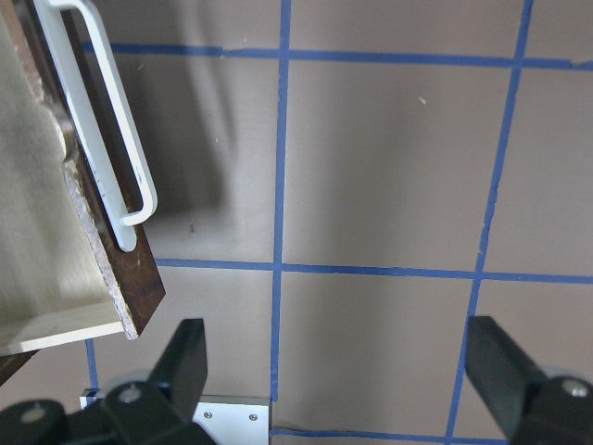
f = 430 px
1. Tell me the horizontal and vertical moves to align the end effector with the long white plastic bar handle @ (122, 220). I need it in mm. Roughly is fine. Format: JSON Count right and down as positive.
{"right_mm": -153, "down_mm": -3}
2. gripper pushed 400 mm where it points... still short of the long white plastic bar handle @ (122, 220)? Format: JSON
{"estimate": false}
